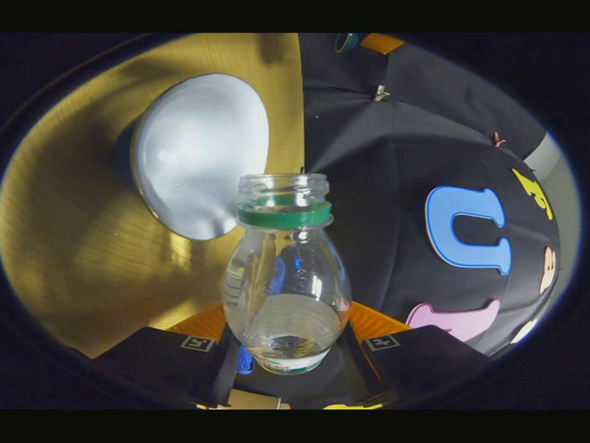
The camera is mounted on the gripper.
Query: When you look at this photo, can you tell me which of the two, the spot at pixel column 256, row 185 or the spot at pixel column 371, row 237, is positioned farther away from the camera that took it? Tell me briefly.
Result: It's the spot at pixel column 371, row 237.
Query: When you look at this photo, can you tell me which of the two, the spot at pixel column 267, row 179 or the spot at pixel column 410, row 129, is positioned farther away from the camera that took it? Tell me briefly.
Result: It's the spot at pixel column 410, row 129.
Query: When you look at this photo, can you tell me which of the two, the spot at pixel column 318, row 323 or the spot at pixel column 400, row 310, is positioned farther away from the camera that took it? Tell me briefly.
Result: It's the spot at pixel column 400, row 310.
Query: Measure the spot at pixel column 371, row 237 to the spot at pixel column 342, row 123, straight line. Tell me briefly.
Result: Approximately 0.341 m.
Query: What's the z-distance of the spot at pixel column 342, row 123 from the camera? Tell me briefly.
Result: About 0.451 m from the camera.
